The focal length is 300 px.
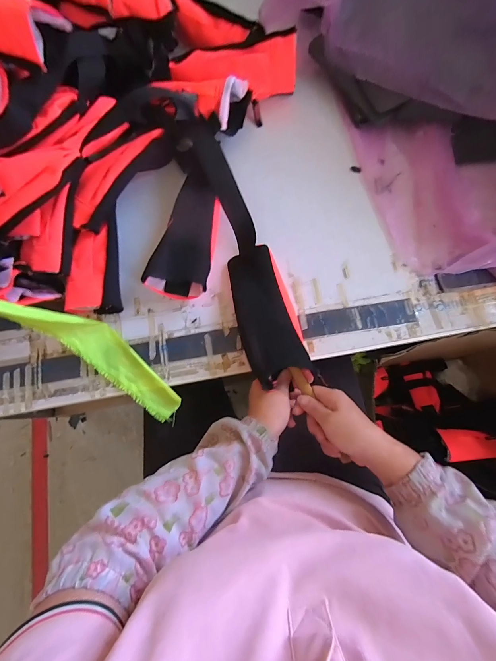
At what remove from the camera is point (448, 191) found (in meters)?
0.485

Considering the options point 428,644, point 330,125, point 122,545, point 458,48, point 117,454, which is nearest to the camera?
point 428,644

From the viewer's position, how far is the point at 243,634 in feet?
0.613

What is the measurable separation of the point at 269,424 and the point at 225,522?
12.0 cm

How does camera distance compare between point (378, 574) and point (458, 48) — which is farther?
point (458, 48)

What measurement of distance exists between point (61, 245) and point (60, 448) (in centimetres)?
99.7

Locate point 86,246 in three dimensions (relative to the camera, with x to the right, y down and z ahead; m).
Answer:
(-0.249, -0.130, 0.459)

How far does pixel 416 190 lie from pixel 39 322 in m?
0.622

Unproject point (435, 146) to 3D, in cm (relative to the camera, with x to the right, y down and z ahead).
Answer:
(31.1, -30.6, 49.4)

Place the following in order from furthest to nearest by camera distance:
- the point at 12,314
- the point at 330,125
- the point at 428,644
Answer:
the point at 330,125
the point at 12,314
the point at 428,644

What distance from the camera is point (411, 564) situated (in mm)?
229

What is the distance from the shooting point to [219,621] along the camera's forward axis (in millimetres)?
193

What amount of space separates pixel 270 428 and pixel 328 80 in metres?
0.613

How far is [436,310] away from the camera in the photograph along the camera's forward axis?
466 millimetres

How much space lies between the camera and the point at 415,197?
1.661 ft

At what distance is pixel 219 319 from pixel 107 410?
926mm

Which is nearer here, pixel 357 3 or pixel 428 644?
pixel 428 644

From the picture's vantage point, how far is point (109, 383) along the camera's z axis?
0.461m

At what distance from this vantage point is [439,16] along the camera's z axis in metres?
0.411

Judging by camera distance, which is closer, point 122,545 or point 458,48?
point 122,545

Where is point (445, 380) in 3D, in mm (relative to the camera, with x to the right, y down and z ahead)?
(728, 184, 1099)

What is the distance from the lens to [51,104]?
1.363 feet

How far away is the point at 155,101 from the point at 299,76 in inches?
10.54
